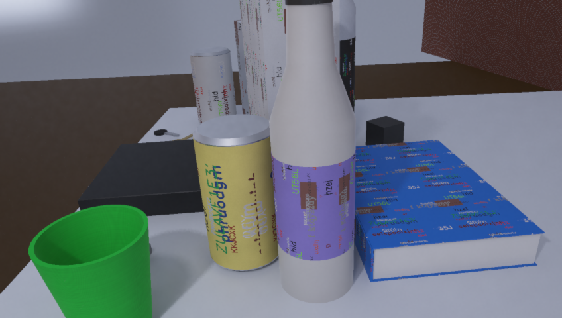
Prompt: Estimate the camera's range to the box at <149, 179>. I need it in cm. Tell me briefly.
Response: 48.0 centimeters or so.

Prompt: Could you estimate how far the block at <384, 131> is from the camera, in cm? Answer in a sentence.
Response: It's about 56.2 centimeters away.

Prompt: need distance the can at <237, 190> to the cup at <101, 278>
I need it in cm. Answer in a sentence.
Response: It's about 11.3 centimeters.

